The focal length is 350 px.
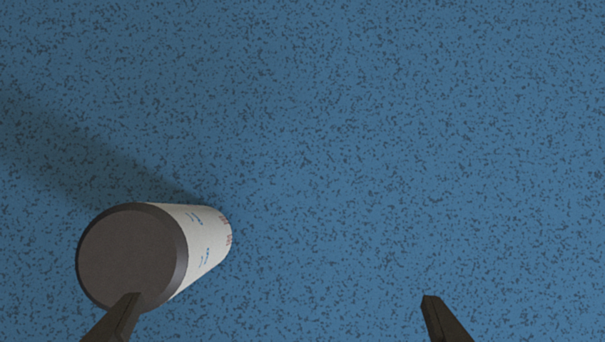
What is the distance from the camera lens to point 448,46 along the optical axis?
1.055ft

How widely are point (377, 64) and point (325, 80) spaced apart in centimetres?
5.0

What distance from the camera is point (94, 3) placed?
0.32 m

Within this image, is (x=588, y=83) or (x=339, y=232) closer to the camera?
(x=339, y=232)

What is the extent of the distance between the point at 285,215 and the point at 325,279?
2.52 inches

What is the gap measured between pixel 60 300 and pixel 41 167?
0.367 ft

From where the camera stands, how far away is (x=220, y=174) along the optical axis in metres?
0.30

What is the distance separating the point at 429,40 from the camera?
0.32 metres

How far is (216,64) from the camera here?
0.31m

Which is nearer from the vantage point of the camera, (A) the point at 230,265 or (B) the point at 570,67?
(A) the point at 230,265

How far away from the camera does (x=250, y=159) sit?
11.95 inches

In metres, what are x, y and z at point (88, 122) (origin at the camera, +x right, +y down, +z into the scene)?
(-0.185, -0.042, 0.302)

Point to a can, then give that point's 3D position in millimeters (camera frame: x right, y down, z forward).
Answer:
(149, 251), at (-71, 37, 162)

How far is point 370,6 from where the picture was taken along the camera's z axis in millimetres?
323

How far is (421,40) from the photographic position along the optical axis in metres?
0.32

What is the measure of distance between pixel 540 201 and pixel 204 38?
1.092 ft

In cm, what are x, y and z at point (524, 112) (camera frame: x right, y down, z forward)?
(20.1, -5.3, 31.7)
